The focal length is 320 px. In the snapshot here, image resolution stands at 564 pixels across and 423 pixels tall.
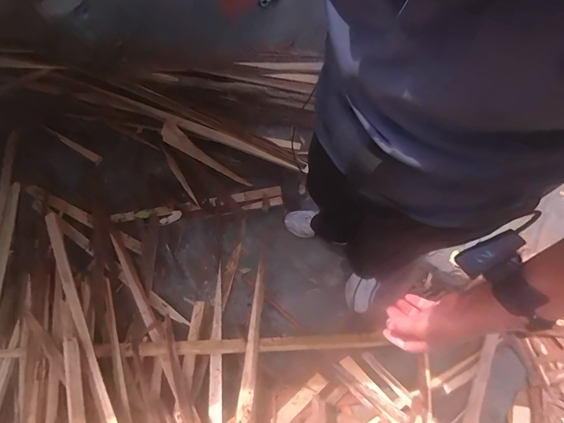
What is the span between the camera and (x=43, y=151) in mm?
1028

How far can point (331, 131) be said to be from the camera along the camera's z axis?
45.4 centimetres

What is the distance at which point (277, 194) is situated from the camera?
3.802 ft

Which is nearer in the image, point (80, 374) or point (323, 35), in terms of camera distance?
point (80, 374)

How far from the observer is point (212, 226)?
43.85 inches

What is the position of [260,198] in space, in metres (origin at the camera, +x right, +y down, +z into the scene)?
(-0.081, -0.046, 1.153)

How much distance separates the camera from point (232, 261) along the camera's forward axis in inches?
42.67

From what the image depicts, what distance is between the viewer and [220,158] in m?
1.156

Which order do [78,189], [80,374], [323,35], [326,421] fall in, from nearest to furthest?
[80,374] < [326,421] < [78,189] < [323,35]

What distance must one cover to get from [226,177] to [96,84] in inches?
22.48

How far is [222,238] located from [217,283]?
0.514 feet

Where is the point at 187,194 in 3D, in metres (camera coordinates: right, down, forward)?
(-0.339, -0.060, 1.112)

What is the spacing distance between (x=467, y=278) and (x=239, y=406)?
80.4 centimetres

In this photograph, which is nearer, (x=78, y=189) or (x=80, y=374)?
(x=80, y=374)

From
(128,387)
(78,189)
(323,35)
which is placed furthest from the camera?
(323,35)

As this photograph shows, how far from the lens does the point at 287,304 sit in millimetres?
1088

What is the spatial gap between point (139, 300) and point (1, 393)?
408 mm

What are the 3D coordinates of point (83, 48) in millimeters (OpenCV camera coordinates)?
(-655, -535, 985)

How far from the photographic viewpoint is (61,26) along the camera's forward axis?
896 millimetres

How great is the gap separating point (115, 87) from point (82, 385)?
3.217 ft

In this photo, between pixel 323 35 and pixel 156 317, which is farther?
pixel 323 35

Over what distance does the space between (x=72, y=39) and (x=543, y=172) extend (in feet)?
3.946

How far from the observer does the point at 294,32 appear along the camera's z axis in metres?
1.260
